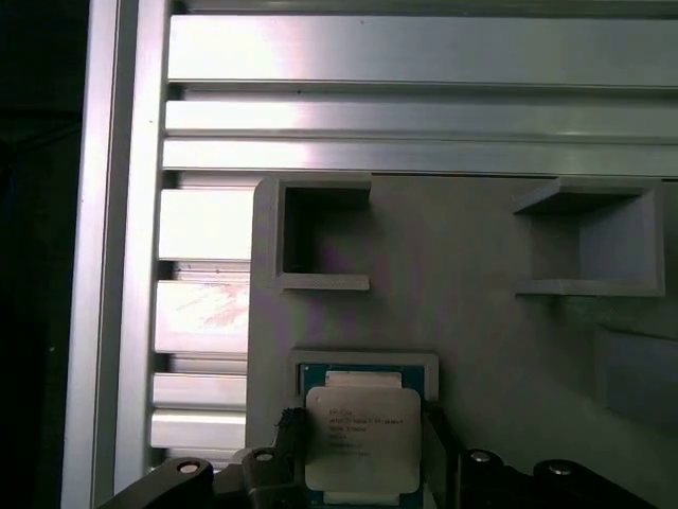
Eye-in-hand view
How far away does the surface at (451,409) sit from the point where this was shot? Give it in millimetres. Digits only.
169

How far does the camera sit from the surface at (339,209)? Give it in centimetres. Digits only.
17.1

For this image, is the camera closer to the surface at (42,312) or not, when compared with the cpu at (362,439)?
No.

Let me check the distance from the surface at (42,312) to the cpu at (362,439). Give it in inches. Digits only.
45.0

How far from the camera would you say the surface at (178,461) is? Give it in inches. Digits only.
4.3

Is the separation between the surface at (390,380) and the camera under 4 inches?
No.

